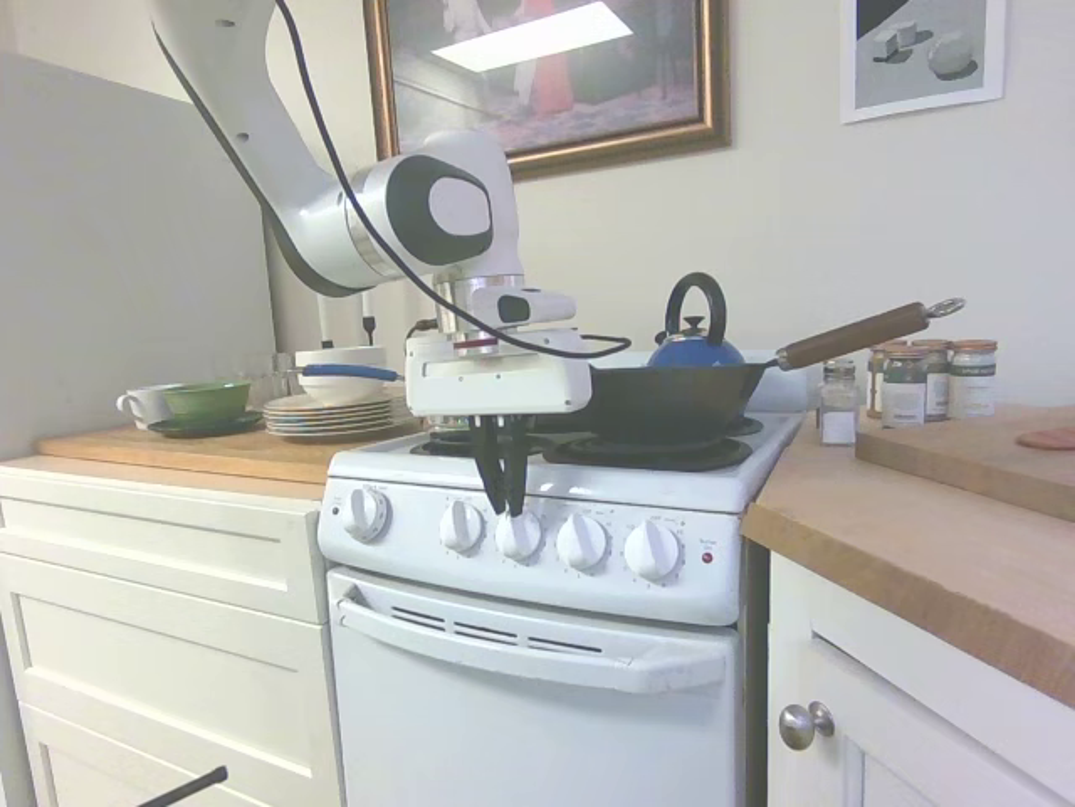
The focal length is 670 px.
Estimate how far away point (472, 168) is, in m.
0.565
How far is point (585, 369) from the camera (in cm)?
58.6
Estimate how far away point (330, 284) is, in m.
0.578
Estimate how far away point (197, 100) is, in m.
0.496
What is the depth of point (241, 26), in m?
0.442
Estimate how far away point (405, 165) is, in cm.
50.1
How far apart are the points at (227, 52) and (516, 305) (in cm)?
27.4
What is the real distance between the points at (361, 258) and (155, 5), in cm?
20.3
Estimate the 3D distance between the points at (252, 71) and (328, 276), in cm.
16.0
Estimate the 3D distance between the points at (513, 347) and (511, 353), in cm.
1.0
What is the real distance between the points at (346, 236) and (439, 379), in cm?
17.4
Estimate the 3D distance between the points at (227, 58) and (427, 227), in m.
0.175
